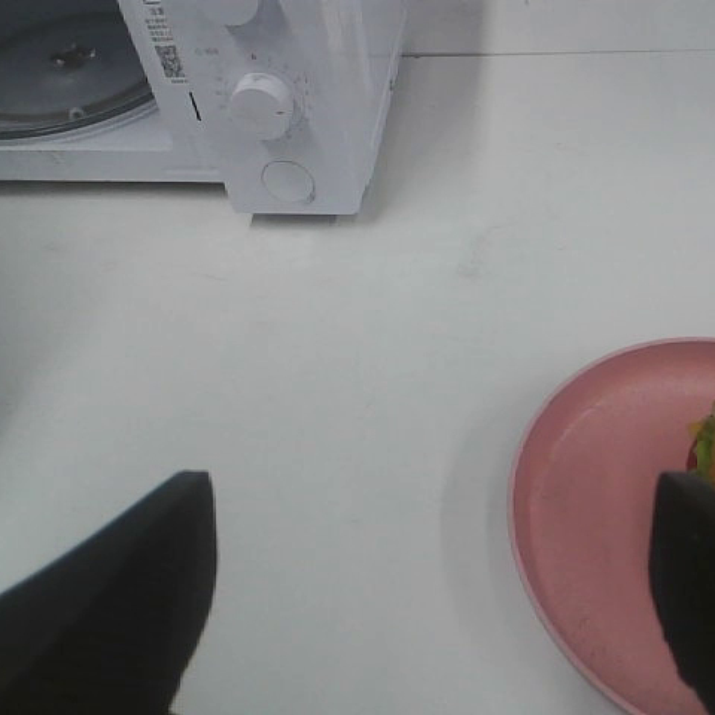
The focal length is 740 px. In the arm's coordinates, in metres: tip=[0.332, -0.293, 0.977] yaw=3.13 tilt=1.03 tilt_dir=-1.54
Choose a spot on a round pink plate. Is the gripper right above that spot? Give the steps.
Round pink plate: at (607, 493)
Where the gripper would land: below the picture
Gap right in the picture ~ 0.076 m
Gap up in the picture ~ 0.115 m
Picture right, in the arm's axes = (cos(yaw), sin(yaw)) = (cos(3.13), sin(3.13)) = (-1.000, 0.012)
Picture up, in the arm's axes = (-sin(yaw), cos(yaw)) = (-0.012, -1.000)
Move = gap right * picture right + gap up * picture up = 0.076 * (-1.000, 0.012) + 0.115 * (-0.012, -1.000) = (-0.077, -0.114) m
Target = tip + move = (0.332, -0.293) + (-0.077, -0.114) = (0.255, -0.407) m
Length of the move = sqrt((-0.077)**2 + (-0.114)**2) = 0.138 m
Lined up (within 0.02 m)? 0.138 >= 0.02, so no
